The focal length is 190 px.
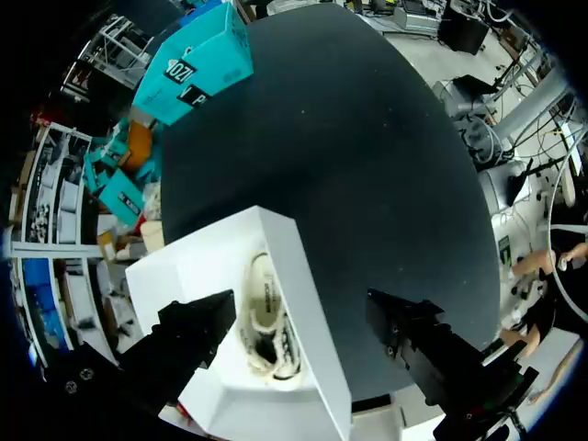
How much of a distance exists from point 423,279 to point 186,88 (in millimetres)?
642

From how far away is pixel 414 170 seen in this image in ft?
0.909

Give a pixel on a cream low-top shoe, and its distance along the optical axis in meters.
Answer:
(267,312), 0.285 meters

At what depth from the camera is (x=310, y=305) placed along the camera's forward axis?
24.3cm

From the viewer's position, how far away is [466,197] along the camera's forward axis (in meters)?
0.253

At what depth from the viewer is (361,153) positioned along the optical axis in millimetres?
298

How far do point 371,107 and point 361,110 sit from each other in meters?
0.022

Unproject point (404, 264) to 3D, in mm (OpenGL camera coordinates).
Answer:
(162, -58, -274)

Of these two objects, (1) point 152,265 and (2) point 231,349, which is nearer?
(1) point 152,265

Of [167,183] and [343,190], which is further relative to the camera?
[167,183]

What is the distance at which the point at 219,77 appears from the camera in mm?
329

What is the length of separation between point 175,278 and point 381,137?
50.0cm

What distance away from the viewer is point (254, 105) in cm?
35.0

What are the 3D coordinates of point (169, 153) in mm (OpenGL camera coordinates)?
(-356, 198, -401)

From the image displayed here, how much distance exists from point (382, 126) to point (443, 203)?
0.562ft

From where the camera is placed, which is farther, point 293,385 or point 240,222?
point 293,385

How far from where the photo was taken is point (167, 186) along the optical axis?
15.40 inches

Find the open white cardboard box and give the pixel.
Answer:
(220, 247)

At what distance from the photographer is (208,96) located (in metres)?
0.377
